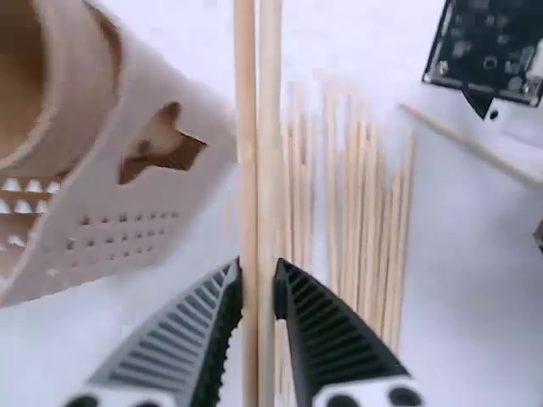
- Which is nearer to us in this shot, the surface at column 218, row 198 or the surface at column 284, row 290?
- The surface at column 284, row 290
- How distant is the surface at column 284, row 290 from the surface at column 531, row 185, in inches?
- About 8.0 inches
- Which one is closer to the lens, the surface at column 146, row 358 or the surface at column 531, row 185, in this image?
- The surface at column 146, row 358
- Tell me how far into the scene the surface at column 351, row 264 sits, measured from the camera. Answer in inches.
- About 10.7 inches
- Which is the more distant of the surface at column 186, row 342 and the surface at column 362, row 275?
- The surface at column 362, row 275
